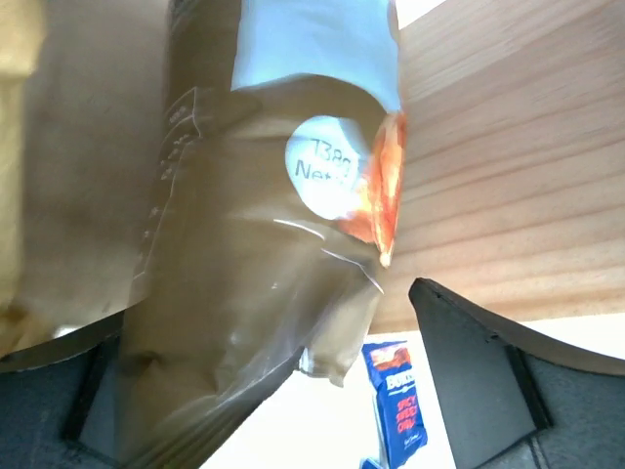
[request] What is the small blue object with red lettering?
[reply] A small packet
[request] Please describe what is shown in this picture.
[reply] A shiny brown bag with a light-blue section is seen between the dark fingers of a gripper, with a wooden surface beside it and a small blue packet on a white surface below.
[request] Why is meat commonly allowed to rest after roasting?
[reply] Resting allows the juices to redistribute, so that the meat loses less moisture when it is carved.
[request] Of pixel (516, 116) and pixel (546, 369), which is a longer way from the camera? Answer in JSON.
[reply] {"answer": "pixel (516, 116)"}
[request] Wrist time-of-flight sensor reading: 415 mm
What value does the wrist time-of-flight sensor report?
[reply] The wrist time-of-flight sensor reports 415 mm.
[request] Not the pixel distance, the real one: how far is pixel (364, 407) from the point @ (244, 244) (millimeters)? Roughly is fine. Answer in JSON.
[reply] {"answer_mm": 577}
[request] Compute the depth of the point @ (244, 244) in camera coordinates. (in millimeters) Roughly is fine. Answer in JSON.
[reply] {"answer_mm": 81}
